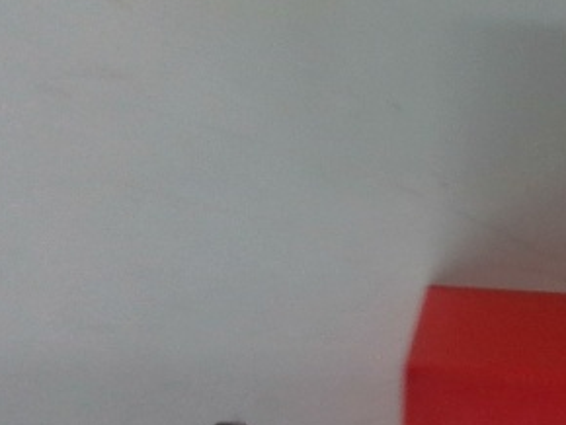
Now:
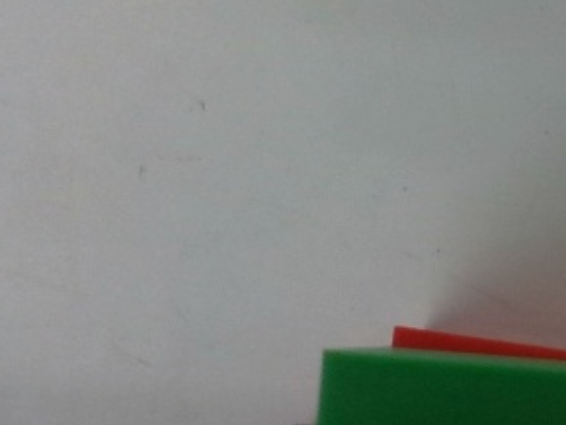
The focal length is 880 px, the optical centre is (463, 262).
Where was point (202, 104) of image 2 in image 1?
out of view
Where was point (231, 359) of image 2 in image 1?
[196, 315]
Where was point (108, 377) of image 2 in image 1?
[51, 343]
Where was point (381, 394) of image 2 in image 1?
moved
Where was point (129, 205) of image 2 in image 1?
[39, 131]
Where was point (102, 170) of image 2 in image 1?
out of view
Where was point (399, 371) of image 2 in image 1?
moved
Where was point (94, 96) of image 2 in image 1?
out of view
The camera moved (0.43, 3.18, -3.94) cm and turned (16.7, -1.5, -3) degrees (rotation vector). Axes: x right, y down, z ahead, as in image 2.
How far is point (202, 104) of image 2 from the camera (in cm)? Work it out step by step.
In image 1: out of view, so can't triangulate
Depth by eye ≈ 20.0 cm
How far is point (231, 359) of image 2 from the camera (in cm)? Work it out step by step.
In image 1: (196, 315)
Lens distortion: small
With the camera's turn undone = (196, 315) rotated by (-16.7, 1.5, 3) degrees = (196, 568)
Shift in y = 568 − 359 = 209 px
Pixels from centre = 568 − 262 = 306 px
Depth = (focal length × move down − pixels from centre × move ahead) / shift = (880 × 3.18 − 306 × (-3.94)) / 209 = (2798.4 − (-1205.64)) / 209 = 4004.04 / 209 = 19.2 cm
